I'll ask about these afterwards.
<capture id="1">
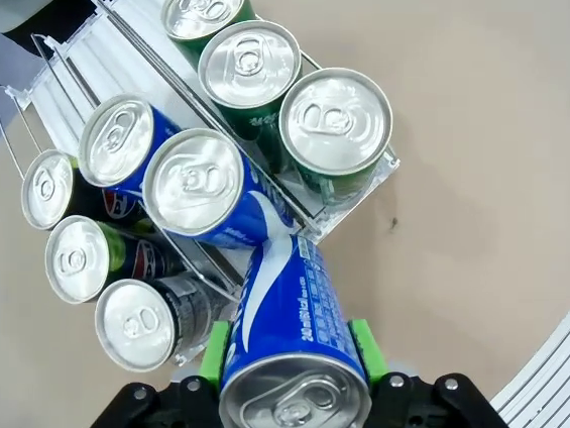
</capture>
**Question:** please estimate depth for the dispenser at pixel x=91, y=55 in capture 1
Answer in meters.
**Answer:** ~0.345 metres

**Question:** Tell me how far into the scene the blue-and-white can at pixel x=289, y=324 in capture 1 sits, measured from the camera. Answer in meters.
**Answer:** ~0.112 metres

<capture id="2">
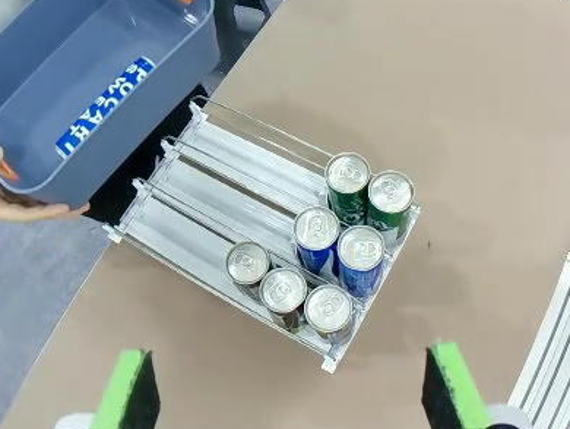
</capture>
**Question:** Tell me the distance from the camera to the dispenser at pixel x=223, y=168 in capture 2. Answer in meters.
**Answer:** ~0.771 metres

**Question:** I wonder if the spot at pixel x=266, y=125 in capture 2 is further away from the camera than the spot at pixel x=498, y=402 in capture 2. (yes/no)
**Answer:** yes

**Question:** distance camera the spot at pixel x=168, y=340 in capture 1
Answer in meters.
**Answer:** ~0.180 metres

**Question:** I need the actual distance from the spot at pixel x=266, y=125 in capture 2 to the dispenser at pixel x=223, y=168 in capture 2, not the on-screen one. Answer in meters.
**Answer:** ~0.095 metres

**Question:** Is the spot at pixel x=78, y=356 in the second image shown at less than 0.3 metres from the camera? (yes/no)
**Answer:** no

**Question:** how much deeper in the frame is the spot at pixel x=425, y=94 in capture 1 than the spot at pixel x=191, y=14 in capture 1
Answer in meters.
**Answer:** ~0.119 metres

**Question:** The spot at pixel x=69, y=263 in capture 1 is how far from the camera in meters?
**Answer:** ~0.190 metres

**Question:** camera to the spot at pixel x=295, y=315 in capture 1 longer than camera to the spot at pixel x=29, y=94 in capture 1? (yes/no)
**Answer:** no

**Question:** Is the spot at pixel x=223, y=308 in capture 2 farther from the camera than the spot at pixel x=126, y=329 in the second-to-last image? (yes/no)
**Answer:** yes

